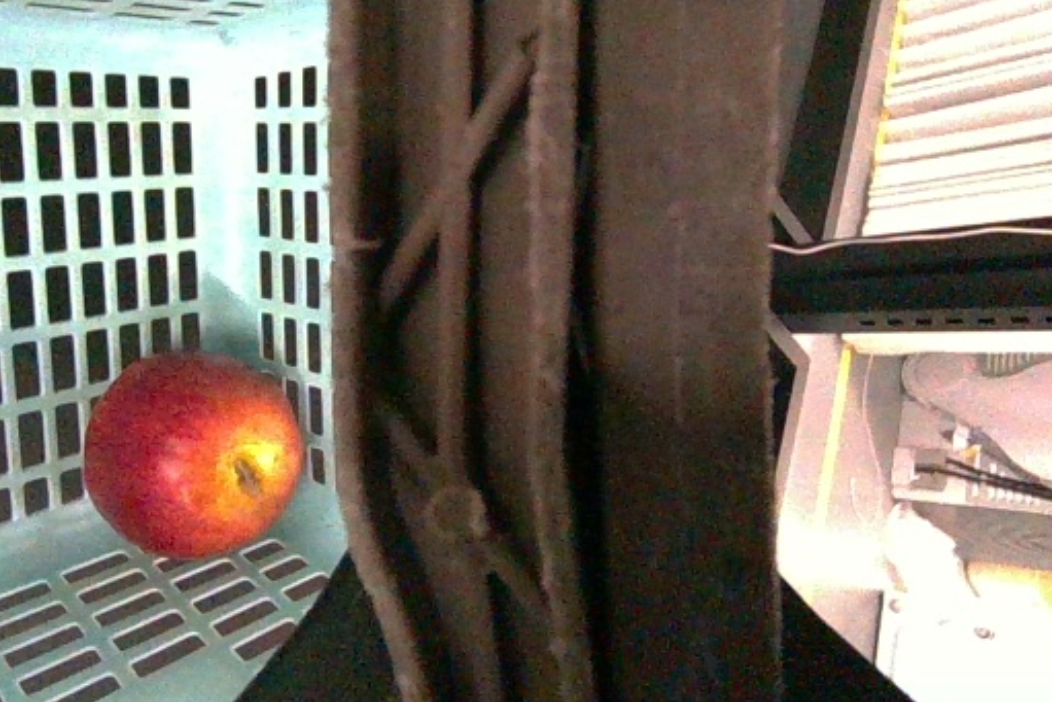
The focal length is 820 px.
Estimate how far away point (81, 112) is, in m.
0.299
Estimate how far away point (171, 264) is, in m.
0.331
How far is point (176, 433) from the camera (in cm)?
27.8
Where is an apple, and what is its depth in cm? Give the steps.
Position in the image: (192, 439)
Opposite edges: (85, 454), (303, 454)
Size in the image = 303 - 85 = 218 px
Real size ≈ 7.6 cm
Distance from the camera = focal length · real size / size in the image = 820 · 7.6 / 218 = 28.6 cm
